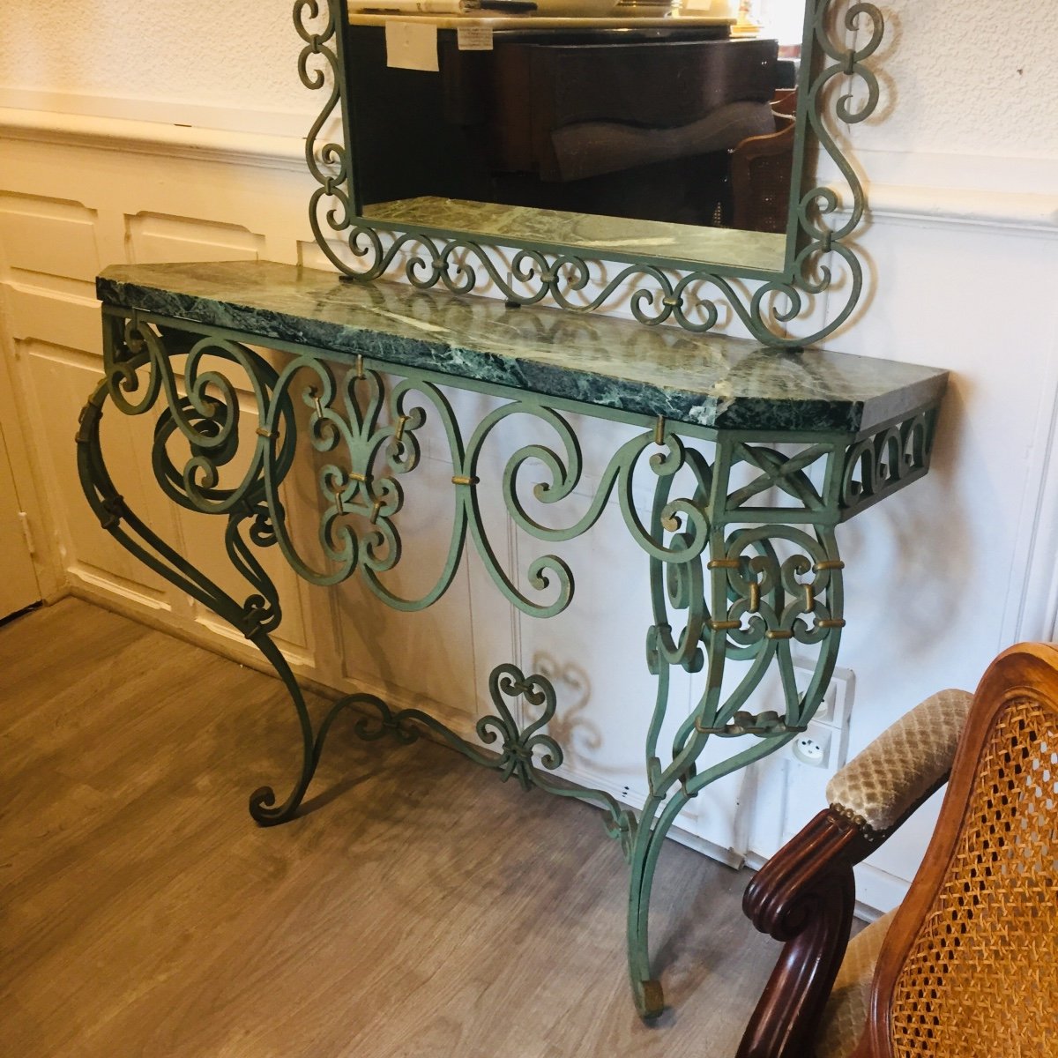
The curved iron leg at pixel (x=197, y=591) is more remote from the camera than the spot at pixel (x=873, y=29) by 70 cm.
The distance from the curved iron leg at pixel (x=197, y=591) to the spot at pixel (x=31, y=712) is 59 cm.
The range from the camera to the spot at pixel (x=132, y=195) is 278 cm.
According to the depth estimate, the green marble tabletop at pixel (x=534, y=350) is 200 cm from the camera.
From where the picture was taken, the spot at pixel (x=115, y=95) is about 272 cm away.
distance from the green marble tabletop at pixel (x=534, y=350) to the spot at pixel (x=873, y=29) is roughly 56 cm
